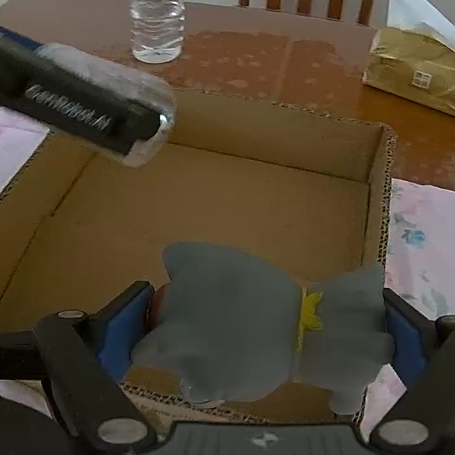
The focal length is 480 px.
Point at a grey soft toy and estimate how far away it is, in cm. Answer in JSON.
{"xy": [239, 329], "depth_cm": 11.5}
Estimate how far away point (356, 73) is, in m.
0.55
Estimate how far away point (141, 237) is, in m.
0.35
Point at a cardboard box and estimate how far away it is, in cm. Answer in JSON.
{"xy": [285, 184], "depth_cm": 39.7}
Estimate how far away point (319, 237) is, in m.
0.36
